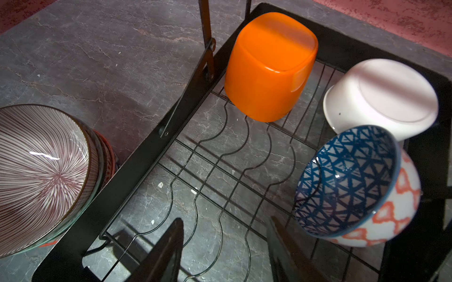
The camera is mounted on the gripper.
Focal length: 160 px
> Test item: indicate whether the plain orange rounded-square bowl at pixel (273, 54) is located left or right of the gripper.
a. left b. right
b. right
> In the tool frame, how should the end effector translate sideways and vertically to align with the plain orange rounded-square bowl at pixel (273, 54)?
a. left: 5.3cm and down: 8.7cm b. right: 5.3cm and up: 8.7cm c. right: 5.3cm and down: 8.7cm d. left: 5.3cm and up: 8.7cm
b. right: 5.3cm and up: 8.7cm
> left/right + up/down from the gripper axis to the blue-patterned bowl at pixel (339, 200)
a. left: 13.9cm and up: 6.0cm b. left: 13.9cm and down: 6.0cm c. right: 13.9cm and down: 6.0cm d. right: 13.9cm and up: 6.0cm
c. right: 13.9cm and down: 6.0cm
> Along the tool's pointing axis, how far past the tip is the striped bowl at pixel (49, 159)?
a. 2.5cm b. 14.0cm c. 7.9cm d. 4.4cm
c. 7.9cm
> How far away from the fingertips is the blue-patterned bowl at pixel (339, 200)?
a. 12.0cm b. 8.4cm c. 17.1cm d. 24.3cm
c. 17.1cm
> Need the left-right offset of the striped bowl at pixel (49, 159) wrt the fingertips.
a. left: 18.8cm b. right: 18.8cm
a. left: 18.8cm
